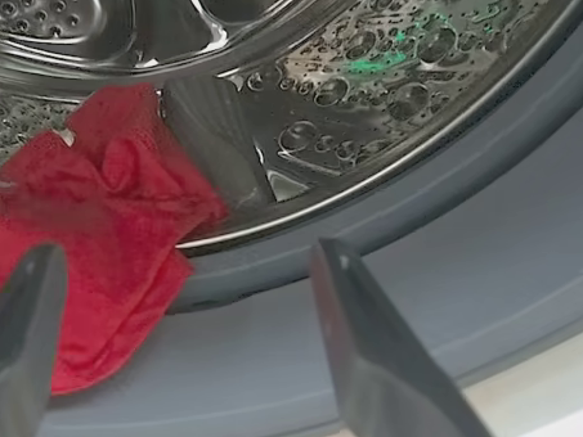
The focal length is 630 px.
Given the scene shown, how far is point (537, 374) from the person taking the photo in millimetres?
227

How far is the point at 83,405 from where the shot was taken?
207 mm

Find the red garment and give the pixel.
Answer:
[106,211]

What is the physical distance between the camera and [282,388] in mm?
227

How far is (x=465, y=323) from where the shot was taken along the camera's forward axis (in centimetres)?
21.3
